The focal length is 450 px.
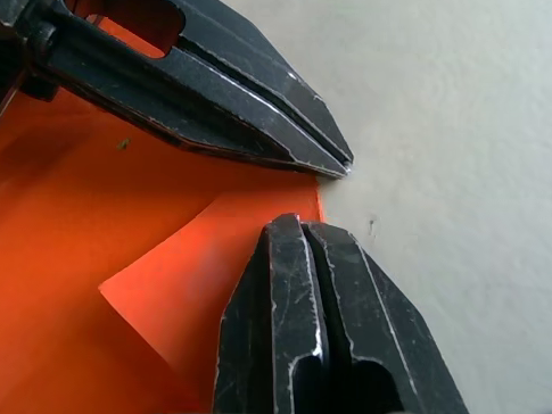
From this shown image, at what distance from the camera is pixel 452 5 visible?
133 millimetres

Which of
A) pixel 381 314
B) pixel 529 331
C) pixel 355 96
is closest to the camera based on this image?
pixel 381 314

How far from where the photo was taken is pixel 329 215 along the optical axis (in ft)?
0.365

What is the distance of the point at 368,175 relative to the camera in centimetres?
11.4

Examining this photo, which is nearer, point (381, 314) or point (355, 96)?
point (381, 314)

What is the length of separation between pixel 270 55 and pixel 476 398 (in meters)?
0.081

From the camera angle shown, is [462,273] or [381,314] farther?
[462,273]

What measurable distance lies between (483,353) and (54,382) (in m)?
0.089

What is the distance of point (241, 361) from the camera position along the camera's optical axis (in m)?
0.062

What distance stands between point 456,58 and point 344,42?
3.3 centimetres

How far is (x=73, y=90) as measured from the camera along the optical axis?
0.299 ft

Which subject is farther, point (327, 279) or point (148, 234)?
point (148, 234)

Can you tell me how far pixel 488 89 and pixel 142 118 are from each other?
9.0 cm

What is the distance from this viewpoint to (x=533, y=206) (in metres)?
0.102

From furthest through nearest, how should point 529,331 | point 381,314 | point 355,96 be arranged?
1. point 355,96
2. point 529,331
3. point 381,314

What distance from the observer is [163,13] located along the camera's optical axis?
0.094 meters

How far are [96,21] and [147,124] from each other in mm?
31

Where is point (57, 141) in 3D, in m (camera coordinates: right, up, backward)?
(-0.061, 0.018, -0.123)

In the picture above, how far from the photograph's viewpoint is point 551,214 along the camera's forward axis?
0.101m

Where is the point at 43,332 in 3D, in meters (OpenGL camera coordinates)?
(-0.052, -0.028, -0.100)

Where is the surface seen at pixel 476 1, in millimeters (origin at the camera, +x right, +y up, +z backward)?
(61, 63, -132)

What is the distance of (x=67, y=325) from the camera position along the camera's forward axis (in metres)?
0.100

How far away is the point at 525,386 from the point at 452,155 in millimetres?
53
